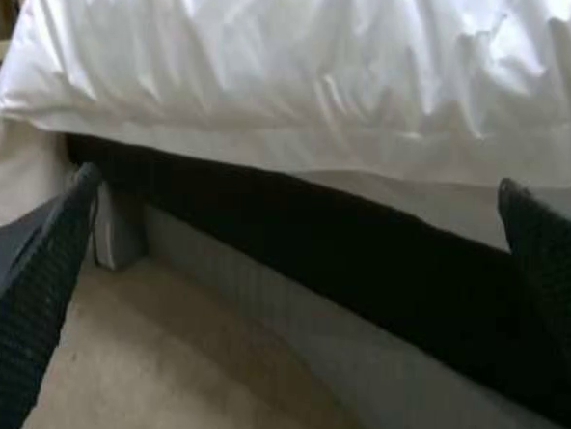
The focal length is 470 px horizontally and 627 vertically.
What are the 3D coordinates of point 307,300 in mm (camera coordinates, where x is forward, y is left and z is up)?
(738, -35, -101)

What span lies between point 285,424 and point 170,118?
0.372m

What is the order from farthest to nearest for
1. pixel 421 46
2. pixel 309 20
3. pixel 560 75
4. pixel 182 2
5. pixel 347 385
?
pixel 347 385
pixel 182 2
pixel 309 20
pixel 421 46
pixel 560 75

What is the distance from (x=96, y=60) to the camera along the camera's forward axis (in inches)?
27.41

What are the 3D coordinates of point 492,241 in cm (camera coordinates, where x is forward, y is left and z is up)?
(46.0, -19.9, -1.9)

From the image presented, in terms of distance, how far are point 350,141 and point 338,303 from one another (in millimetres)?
201

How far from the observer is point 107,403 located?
28.20 inches

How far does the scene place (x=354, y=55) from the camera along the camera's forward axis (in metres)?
0.453

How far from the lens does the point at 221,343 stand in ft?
2.730

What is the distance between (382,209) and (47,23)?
1.921ft

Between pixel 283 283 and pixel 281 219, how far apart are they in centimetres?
16.3

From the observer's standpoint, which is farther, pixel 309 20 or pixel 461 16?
pixel 309 20

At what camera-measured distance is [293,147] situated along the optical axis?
0.519 metres

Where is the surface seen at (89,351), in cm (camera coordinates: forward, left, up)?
(80.1, 33.7, -17.6)

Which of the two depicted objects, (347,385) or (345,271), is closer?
(345,271)

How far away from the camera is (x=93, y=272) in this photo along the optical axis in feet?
3.209

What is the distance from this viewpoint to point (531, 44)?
0.348 meters

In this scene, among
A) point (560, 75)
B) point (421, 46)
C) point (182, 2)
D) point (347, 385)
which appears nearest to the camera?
point (560, 75)

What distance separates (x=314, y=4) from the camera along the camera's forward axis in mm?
470

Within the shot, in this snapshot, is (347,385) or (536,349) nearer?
(536,349)

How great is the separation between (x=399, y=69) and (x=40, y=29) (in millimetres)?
613

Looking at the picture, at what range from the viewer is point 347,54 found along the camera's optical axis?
1.503 feet

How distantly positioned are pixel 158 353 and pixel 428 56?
0.599m
